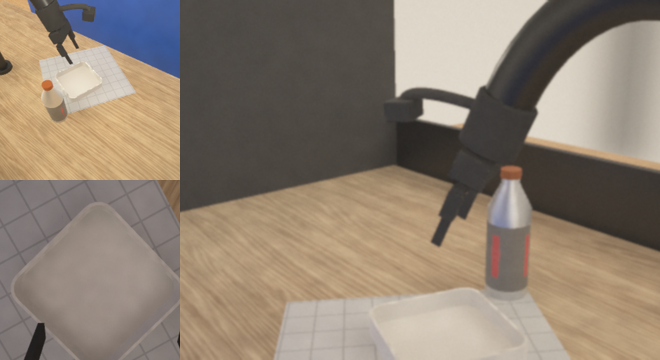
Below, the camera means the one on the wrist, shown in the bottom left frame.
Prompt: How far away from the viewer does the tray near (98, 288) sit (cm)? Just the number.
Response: 29.7

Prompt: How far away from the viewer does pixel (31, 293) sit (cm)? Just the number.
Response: 29.9

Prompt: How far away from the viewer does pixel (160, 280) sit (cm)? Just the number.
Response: 29.5

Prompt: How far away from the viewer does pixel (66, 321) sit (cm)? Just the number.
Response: 30.2

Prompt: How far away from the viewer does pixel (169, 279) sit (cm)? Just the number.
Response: 29.4

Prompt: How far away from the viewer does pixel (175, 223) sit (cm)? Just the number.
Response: 29.0

